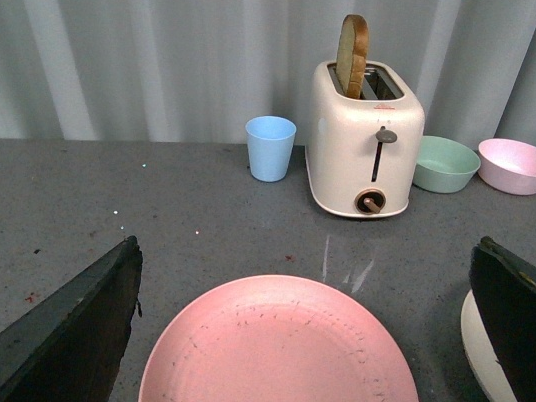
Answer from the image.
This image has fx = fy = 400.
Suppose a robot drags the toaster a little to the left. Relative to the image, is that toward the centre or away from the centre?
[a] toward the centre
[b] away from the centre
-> a
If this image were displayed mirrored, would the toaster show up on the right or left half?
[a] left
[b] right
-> a
